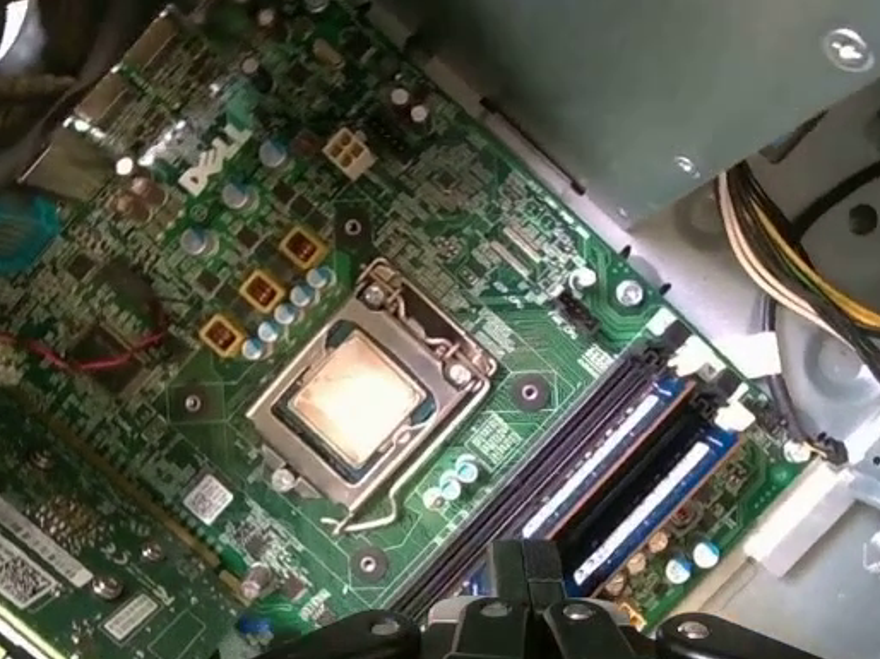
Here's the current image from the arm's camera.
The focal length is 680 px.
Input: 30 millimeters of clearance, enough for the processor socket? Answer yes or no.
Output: No
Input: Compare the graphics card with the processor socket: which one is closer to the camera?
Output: graphics card
